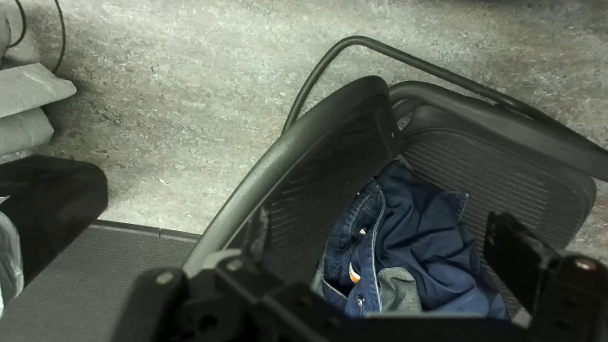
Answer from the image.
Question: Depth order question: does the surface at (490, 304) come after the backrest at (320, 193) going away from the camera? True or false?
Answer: true

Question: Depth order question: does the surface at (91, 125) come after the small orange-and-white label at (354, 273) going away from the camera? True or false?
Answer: true

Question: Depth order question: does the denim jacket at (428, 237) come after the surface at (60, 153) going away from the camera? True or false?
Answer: false

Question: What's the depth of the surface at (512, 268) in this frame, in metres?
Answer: 0.140 metres

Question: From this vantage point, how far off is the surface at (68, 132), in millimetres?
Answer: 1320 millimetres

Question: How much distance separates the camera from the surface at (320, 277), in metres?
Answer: 0.752 metres

